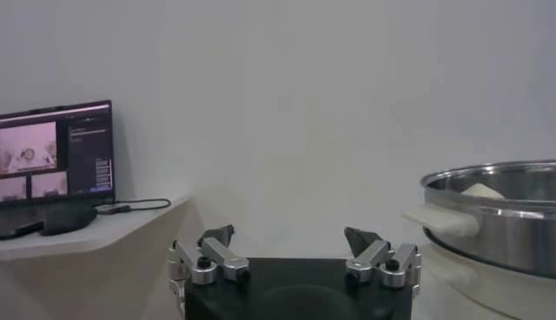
Give me the range from the camera to the spot at (212, 160).
Answer:
approximately 71.4 cm
In terms of distance from the camera, does the spot at (494, 212) exceed the spot at (78, 199)? True or false?
Answer:
false
How far from the camera would you say the spot at (95, 110) is?
Answer:
approximately 70.1 cm
In this picture, how far from the camera is the spot at (438, 231)?
Answer:
approximately 31.6 cm
Compare the spot at (508, 167) with the spot at (142, 59): which one is closer to the camera?
Answer:
the spot at (508, 167)
